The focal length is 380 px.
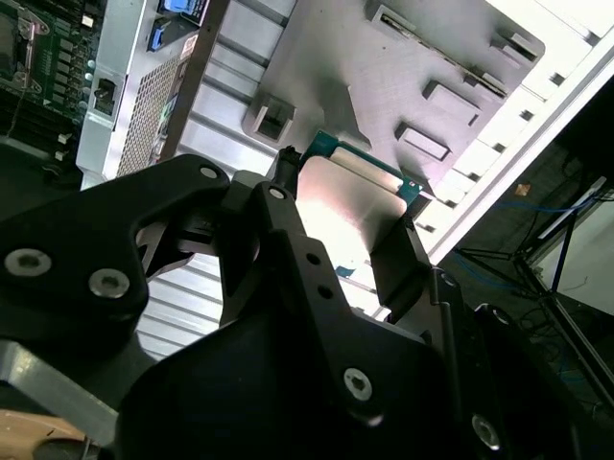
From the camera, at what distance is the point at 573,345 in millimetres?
1105

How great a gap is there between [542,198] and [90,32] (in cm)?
148.3

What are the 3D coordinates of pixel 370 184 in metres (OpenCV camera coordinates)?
(0.027, -0.018, 0.156)

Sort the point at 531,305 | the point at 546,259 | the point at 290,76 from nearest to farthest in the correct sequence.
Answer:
the point at 290,76 → the point at 546,259 → the point at 531,305

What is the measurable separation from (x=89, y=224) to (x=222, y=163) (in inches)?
13.77

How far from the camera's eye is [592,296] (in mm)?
1494

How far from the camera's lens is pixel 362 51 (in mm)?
341

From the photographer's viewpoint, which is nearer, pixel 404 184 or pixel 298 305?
pixel 298 305

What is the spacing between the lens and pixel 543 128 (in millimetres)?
390

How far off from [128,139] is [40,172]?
6.49 inches

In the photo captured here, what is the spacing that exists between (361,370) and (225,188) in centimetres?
6.7

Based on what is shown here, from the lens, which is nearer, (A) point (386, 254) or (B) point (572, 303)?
(A) point (386, 254)

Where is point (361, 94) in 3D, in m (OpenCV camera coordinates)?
(0.053, -0.128, 0.364)

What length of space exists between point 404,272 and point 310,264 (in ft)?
0.202

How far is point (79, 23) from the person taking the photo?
0.313 m

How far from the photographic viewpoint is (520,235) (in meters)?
1.463

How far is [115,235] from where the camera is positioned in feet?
0.250

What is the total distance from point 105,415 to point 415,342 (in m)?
0.066

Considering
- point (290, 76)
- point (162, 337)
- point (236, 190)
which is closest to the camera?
point (236, 190)

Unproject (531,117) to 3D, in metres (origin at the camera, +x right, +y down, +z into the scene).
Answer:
(0.230, -0.112, 0.385)

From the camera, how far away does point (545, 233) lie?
1.167m

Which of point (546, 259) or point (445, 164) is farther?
point (546, 259)

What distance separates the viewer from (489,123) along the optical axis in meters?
0.390
